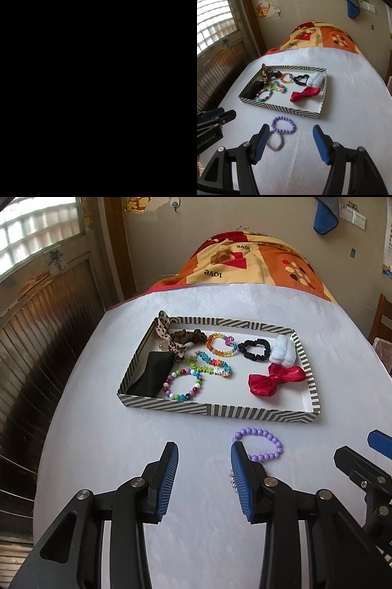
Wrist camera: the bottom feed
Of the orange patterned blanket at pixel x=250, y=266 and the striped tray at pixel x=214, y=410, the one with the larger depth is the orange patterned blanket.
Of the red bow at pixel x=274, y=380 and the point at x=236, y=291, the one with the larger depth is the point at x=236, y=291.
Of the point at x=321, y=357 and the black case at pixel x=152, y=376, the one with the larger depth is the point at x=321, y=357.
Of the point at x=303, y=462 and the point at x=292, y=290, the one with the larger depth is the point at x=292, y=290.
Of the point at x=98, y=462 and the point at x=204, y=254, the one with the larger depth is the point at x=204, y=254.
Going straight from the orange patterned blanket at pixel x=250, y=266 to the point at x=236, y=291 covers 137 millimetres.
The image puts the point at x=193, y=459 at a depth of 252 millimetres.
